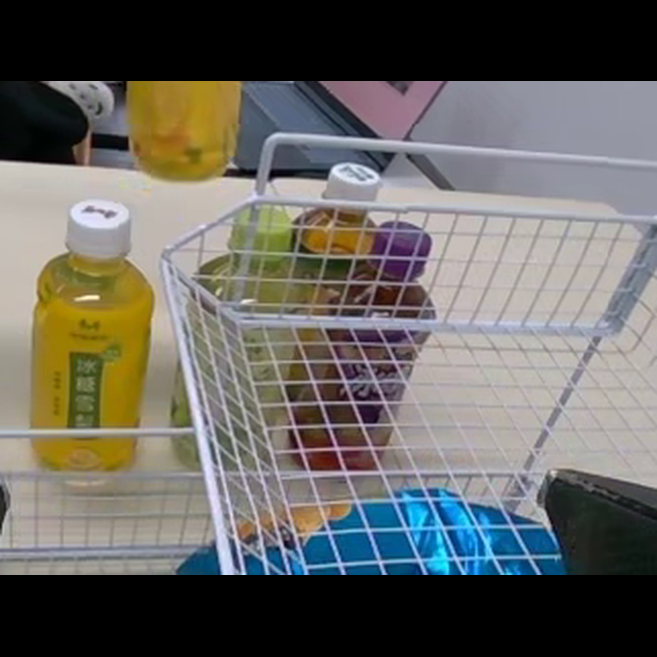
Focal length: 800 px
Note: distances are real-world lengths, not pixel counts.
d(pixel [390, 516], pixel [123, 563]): 15.0cm
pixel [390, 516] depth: 29.9cm
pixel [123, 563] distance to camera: 37.2cm
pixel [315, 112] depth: 123.9cm
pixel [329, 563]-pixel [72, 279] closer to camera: Pixel [329, 563]
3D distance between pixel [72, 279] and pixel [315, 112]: 93.0cm
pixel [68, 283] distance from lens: 36.1cm
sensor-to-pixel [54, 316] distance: 36.1cm
